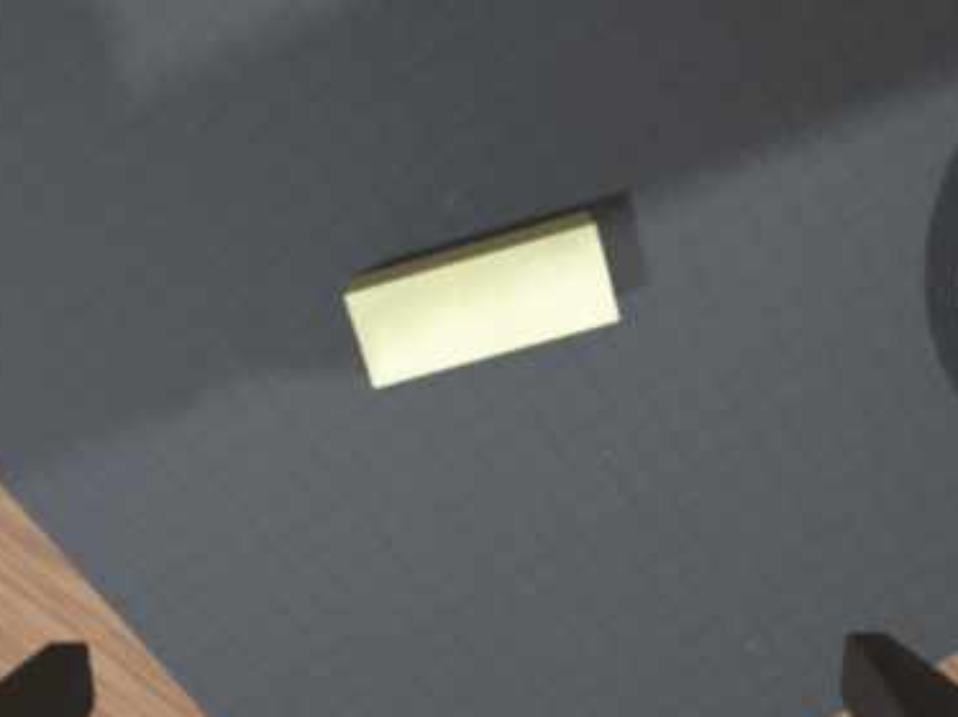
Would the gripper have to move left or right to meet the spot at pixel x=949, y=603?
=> From what I can see, right.
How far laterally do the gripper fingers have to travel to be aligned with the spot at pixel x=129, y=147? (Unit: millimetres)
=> Estimate: 109 mm to the left.
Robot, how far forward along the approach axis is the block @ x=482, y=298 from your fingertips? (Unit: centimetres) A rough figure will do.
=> Around 23 cm forward.
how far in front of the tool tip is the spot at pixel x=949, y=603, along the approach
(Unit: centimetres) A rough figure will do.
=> It's 26 cm.
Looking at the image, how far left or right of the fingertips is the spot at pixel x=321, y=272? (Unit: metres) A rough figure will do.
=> It comes to 0.05 m to the left.
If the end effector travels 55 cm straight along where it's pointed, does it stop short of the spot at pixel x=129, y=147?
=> no
